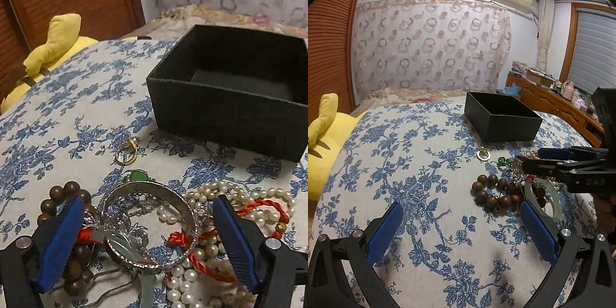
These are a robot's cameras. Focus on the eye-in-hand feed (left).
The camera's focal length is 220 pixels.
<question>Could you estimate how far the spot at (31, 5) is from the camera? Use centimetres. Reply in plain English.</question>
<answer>The spot at (31, 5) is at a depth of 61.1 centimetres.</answer>
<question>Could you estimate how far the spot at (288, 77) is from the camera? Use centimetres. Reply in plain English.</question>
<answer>The spot at (288, 77) is at a depth of 20.3 centimetres.</answer>
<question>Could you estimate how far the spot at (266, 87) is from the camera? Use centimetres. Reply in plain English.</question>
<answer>The spot at (266, 87) is at a depth of 21.6 centimetres.</answer>
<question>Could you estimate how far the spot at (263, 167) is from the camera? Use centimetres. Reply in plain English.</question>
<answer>The spot at (263, 167) is at a depth of 15.7 centimetres.</answer>
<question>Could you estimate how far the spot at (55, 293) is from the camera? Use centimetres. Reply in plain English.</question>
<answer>The spot at (55, 293) is at a depth of 12.1 centimetres.</answer>
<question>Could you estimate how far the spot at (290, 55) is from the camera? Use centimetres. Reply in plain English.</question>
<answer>The spot at (290, 55) is at a depth of 18.8 centimetres.</answer>
